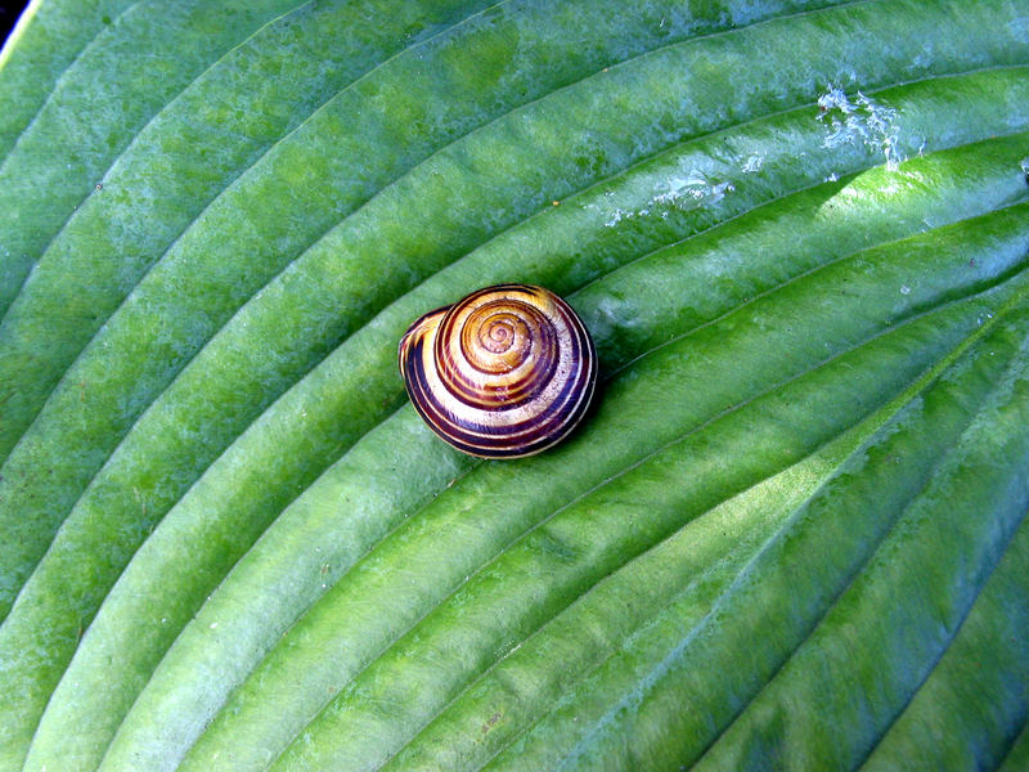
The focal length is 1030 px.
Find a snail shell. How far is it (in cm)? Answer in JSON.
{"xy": [499, 369], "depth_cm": 11.7}
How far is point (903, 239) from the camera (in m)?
0.125
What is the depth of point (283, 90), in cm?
12.8
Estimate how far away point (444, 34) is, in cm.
13.0
